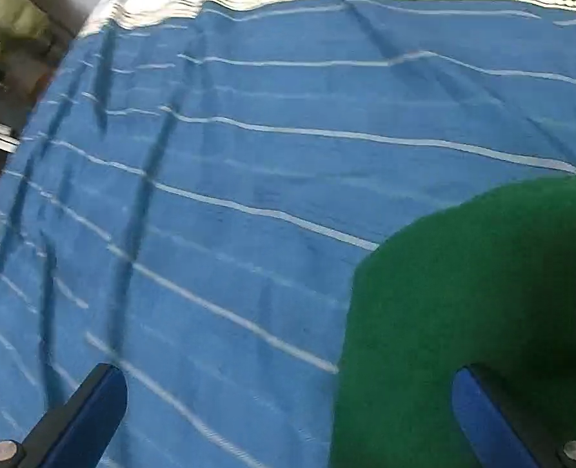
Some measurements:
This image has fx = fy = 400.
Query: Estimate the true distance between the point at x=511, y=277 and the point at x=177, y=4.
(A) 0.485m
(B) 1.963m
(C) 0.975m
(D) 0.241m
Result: A
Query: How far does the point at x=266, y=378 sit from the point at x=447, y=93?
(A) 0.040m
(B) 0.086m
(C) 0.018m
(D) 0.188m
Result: D
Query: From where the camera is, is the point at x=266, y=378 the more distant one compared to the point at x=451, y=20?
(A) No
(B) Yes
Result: A
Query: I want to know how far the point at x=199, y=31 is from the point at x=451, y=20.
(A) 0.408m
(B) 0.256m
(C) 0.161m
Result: B
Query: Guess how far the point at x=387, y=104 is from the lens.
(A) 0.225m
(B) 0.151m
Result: A
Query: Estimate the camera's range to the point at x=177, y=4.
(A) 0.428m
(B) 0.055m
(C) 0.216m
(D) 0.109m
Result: A
